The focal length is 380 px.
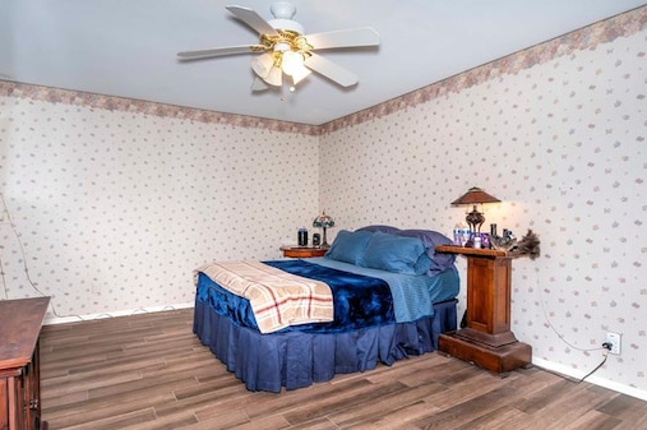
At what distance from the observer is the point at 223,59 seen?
3.40 metres

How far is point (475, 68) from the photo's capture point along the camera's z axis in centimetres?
363

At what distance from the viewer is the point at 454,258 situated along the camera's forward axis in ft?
12.4

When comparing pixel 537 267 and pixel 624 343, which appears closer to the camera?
pixel 624 343

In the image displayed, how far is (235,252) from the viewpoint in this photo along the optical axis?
524 centimetres

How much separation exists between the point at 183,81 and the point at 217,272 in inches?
79.9

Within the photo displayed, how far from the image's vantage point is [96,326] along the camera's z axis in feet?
13.3

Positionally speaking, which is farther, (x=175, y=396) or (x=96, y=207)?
(x=96, y=207)

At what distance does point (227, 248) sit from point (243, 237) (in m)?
0.25

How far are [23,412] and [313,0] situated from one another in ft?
8.58

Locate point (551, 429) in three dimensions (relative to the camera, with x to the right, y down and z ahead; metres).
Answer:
(1.30, 1.23, 2.17)

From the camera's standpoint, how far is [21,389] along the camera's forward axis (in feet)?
4.55

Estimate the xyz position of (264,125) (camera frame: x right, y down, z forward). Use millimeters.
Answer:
(-841, -1272, 5469)

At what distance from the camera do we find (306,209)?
5856mm

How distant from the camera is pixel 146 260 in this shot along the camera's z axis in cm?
463

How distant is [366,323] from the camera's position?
3.01 m

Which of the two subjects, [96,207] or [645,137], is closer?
[645,137]

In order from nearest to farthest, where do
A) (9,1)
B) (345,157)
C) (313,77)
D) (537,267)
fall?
(9,1) < (537,267) < (313,77) < (345,157)

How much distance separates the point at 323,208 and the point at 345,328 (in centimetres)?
310

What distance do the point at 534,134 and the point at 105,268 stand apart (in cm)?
463

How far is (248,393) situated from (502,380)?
1.84 meters

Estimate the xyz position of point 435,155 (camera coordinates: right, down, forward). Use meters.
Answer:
(1.18, -0.63, 4.04)

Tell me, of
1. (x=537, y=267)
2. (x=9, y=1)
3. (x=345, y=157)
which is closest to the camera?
(x=9, y=1)
